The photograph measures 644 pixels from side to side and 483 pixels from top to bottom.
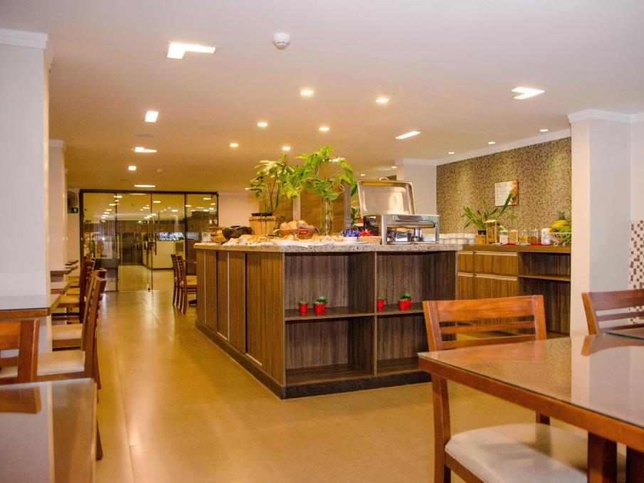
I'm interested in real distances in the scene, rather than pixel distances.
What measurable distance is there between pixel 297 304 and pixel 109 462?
1824mm

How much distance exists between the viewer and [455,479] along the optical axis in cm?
246

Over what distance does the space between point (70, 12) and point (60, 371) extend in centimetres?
214

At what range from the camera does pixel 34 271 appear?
11.9 feet

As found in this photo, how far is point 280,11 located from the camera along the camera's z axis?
321 cm

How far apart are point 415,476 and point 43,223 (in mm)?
2905

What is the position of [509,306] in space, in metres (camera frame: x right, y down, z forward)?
(0.71, 0.25, 1.97)

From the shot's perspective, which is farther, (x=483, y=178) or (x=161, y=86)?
(x=483, y=178)

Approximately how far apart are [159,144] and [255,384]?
459cm

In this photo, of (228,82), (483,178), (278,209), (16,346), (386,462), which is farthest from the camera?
(278,209)

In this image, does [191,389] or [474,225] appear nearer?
[191,389]

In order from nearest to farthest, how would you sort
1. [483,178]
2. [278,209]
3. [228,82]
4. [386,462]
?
[386,462]
[228,82]
[483,178]
[278,209]

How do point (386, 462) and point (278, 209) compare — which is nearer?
point (386, 462)

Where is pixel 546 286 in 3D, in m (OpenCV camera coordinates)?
(2.75, 0.55, 6.42)

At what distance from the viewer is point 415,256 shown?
4.46 metres

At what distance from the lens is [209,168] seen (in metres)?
9.81

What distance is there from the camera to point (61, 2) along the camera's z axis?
3.11m

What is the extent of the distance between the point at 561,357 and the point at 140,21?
3.13 m

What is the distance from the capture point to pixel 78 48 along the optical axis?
383cm

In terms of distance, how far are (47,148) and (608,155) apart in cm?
553

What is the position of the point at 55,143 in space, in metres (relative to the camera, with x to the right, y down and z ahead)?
(-3.58, -1.32, 7.15)

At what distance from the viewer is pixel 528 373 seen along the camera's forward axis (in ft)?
4.43

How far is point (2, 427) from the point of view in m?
1.17
